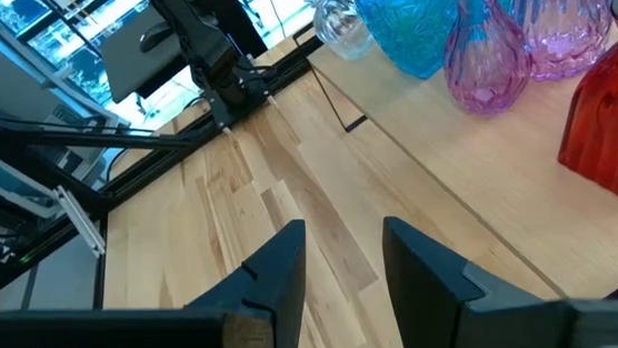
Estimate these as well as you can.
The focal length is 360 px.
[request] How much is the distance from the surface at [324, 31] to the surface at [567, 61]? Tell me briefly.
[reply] 0.231 m
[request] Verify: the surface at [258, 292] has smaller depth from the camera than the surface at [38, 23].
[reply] yep
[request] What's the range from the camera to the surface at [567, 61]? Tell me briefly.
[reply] 0.261 m, roughly.
